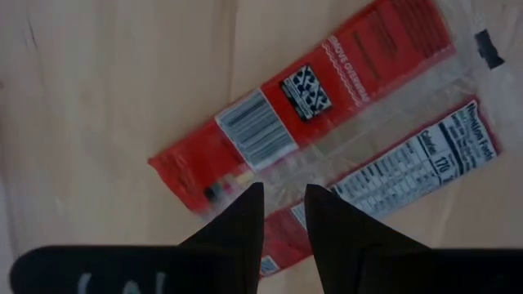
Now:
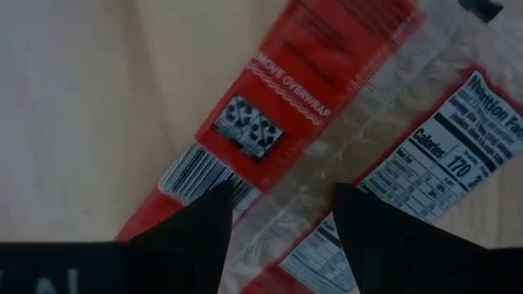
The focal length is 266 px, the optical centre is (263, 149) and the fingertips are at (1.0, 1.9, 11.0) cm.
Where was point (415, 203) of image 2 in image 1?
[405, 185]
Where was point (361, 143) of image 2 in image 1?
[383, 129]
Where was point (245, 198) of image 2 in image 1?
[282, 149]
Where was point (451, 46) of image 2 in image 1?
[464, 77]
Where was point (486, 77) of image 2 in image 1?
[478, 107]
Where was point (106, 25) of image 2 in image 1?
out of view
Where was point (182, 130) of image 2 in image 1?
[242, 80]
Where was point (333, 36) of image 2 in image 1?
[390, 44]
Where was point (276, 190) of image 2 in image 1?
[310, 148]
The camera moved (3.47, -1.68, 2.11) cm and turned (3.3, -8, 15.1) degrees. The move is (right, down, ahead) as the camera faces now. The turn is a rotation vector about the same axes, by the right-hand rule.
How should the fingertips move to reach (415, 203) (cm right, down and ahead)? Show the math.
Match in image 1: (405, 185)
Lens distortion: small
Without the rotation = (405, 185) rotated by (-3.3, 8, -15.1) degrees = (465, 157)
Parallax in x = 465 - 415 = 50 px
Pixels from centre = 465 - 263 = 202 px
Depth = (focal length × move right - pixels from centre × move ahead) / parallax = (266 × 3.47 - 202 × 2.11) / 50 = (923.02 - 426.22) / 50 = 496.8 / 50 = 9.9 cm
Right of the camera = (x - centre x) × depth / focal length = (415 - 263) × 9.9 / 266 = 5.7 cm
Down from the camera = (y - centre y) × depth / focal length = (203 - 149) × 9.9 / 266 = 2.0 cm
Offset = (right, down, depth) - fingertips = (5.7, 2.0, 9.9) - (1.0, 1.9, 11.0) = (4.7, 0.1, -1.1) cm
Between the fingers? maybe
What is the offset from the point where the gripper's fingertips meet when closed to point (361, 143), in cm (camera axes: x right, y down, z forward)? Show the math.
Match in image 1: (383, 129)
Lens distortion: small
Without the rotation = (383, 129) rotated by (-3.3, 8, -15.1) degrees = (421, 106)
Parallax in x = 421 - 361 = 60 px
Pixels from centre = 421 - 263 = 158 px
Depth = (focal length × move right - pixels from centre × move ahead) / parallax = (266 × 3.47 - 158 × 2.11) / 60 = (923.02 - 333.38) / 60 = 589.64 / 60 = 9.8 cm
Right of the camera = (x - centre x) × depth / focal length = (361 - 263) × 9.8 / 266 = 3.6 cm
Down from the camera = (y - centre y) × depth / focal length = (143 - 149) × 9.8 / 266 = -0.2 cm
Offset = (right, down, depth) - fingertips = (3.6, -0.2, 9.8) - (1.0, 1.9, 11.0) = (2.6, -2.1, -1.2) cm
Between the fingers? no
